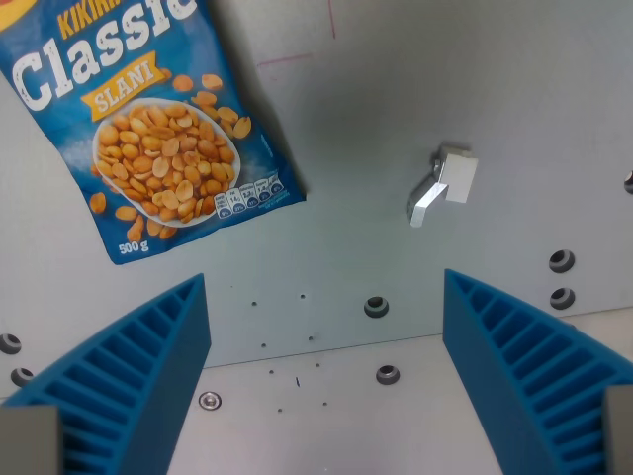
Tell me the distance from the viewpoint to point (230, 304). 42.9 centimetres
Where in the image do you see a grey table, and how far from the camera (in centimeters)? (376, 119), 37.6 centimetres
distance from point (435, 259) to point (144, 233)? 19.7 centimetres
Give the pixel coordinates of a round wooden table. not found
